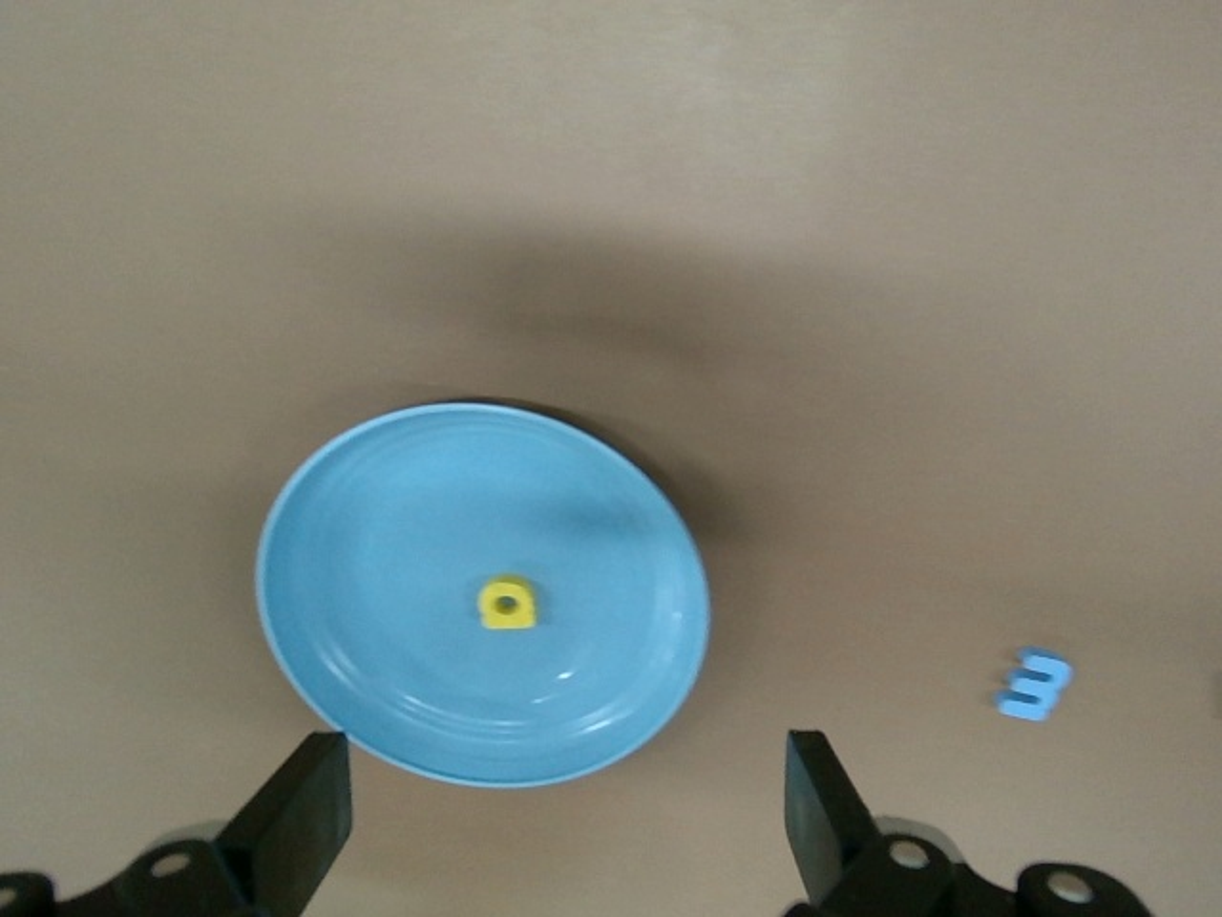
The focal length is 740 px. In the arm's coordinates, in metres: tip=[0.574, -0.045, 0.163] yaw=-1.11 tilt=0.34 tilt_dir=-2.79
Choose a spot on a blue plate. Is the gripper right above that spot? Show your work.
Blue plate: at (430, 505)
Spot straight below the gripper: (605, 462)
Gap right in the picture ~ -0.079 m
Gap up in the picture ~ -0.024 m
Picture right, in the arm's axes = (cos(yaw), sin(yaw)) = (cos(-1.11), sin(-1.11)) = (0.445, -0.896)
Picture up, in the arm's axes = (-sin(yaw), cos(yaw)) = (0.896, 0.445)
Move = gap right * picture right + gap up * picture up = -0.079 * (0.445, -0.896) + (-0.024) * (0.896, 0.445) = (-0.057, 0.060) m
New position = tip + move = (0.574, -0.045) + (-0.057, 0.060) = (0.517, 0.015) m
Distance to move = sqrt((-0.057)**2 + 0.060**2) = 0.083 m
Lined up (within 0.02 m)? 0.083 >= 0.02, so no
